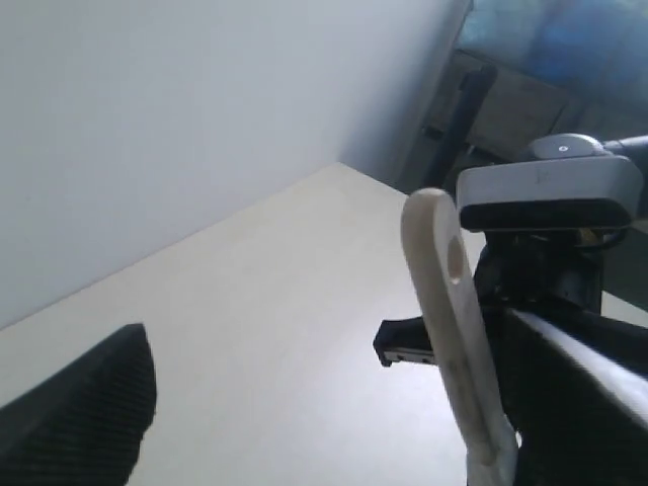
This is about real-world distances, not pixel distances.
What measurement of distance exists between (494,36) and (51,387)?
2473 mm

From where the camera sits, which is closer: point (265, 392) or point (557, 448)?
point (557, 448)

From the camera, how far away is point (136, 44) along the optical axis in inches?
15.95

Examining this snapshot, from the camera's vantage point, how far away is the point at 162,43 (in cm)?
43.0

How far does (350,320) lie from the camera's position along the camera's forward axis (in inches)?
23.73

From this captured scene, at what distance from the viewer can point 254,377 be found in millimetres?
480

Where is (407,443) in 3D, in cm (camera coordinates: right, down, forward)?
(8.0, 20.9, 47.0)

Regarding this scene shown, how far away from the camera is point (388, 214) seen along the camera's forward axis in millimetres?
912

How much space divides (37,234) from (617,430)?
0.449 m

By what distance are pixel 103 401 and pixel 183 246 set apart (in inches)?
21.58

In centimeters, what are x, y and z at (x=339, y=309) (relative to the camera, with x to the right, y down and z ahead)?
(2.2, 11.0, 61.4)

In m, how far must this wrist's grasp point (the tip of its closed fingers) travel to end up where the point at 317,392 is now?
0.393

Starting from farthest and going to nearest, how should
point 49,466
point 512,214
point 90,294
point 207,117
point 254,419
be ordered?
point 207,117 > point 90,294 > point 254,419 > point 512,214 > point 49,466

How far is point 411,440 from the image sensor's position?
474mm

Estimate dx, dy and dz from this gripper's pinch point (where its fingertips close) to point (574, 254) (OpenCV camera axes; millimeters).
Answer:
(135, -13, 153)

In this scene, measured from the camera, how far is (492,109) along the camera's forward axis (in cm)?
239.6

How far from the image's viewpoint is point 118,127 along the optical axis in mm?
439

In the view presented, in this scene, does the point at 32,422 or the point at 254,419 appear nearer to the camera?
the point at 32,422

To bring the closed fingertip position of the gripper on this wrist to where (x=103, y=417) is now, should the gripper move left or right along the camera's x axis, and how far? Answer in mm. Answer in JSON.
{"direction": "left", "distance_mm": 42}

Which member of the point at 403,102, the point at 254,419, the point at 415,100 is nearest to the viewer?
the point at 254,419

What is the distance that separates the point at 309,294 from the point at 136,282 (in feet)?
0.665

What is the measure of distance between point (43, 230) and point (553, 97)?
2.273 meters

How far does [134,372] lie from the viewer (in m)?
0.106

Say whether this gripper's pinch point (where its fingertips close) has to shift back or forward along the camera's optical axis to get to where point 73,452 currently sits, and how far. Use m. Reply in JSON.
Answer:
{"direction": "back", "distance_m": 0.036}

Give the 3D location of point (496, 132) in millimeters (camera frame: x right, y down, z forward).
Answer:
(842, -427, 2418)

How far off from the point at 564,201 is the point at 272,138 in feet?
1.711

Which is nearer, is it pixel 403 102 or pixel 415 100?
pixel 403 102
